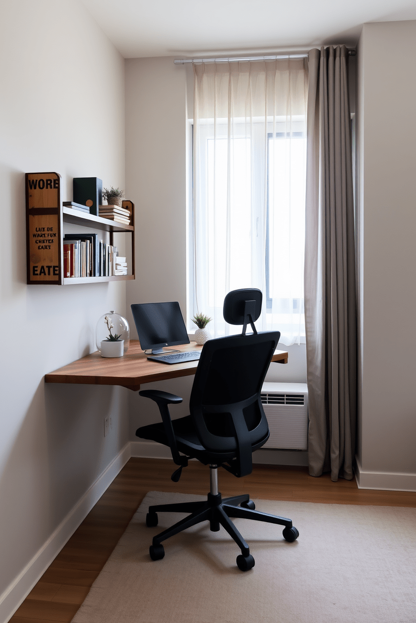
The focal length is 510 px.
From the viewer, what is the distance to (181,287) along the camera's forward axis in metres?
3.56

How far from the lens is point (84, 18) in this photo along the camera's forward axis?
9.01 feet

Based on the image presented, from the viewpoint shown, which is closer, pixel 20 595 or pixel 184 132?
pixel 20 595

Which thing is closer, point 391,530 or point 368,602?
point 368,602

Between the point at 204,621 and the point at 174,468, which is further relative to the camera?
the point at 174,468

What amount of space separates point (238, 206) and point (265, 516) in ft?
6.45

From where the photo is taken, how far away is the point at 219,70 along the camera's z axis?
3.43 m

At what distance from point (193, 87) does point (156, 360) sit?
1.95 m

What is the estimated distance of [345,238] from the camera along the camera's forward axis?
3.24m

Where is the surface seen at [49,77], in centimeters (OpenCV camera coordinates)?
(-72, -107, 231)

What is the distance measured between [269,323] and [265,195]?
0.86 m

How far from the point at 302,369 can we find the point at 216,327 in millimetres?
663

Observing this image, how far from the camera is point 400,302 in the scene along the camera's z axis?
121 inches

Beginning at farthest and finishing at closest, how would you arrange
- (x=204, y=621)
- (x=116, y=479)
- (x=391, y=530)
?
(x=116, y=479)
(x=391, y=530)
(x=204, y=621)

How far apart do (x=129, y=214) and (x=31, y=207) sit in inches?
42.9

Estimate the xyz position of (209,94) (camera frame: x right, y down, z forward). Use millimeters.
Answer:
(8, -1476, 3457)

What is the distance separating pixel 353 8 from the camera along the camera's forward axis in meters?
2.83

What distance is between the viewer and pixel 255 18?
116 inches

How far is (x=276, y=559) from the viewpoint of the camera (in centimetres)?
235

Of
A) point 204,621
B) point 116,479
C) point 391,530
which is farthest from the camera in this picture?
point 116,479

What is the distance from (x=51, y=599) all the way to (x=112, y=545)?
17.4 inches

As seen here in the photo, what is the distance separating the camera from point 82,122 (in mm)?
2731

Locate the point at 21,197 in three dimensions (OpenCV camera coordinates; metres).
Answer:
(-0.76, -0.46, 2.06)
